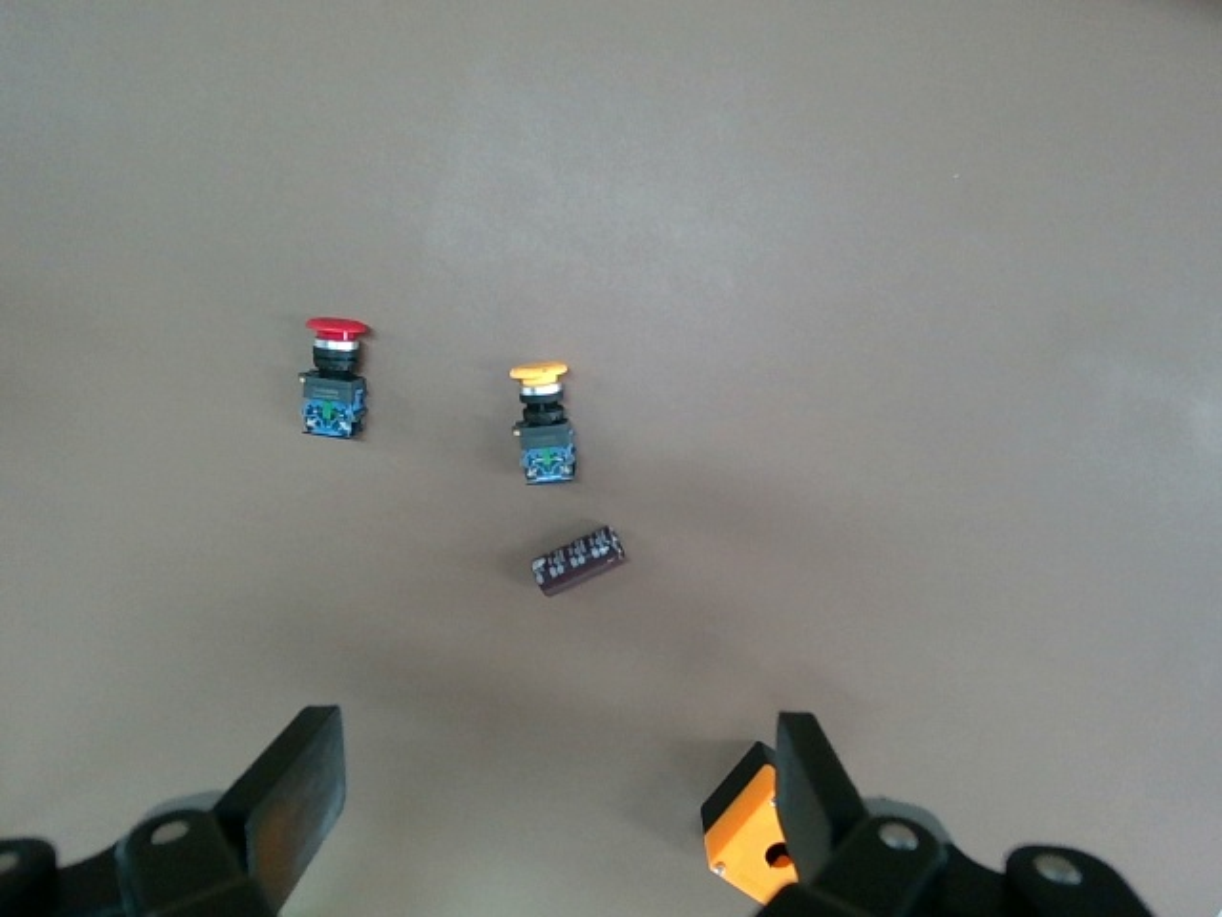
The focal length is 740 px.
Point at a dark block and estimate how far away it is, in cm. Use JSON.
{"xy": [579, 560], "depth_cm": 51.8}
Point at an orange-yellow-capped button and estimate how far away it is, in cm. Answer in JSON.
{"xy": [543, 417], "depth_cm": 49.8}
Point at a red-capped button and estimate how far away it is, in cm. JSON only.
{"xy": [337, 379], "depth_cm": 49.5}
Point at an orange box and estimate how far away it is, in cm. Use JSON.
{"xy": [745, 841], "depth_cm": 50.5}
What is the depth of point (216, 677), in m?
0.561
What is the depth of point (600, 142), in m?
0.487
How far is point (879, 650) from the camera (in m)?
0.552
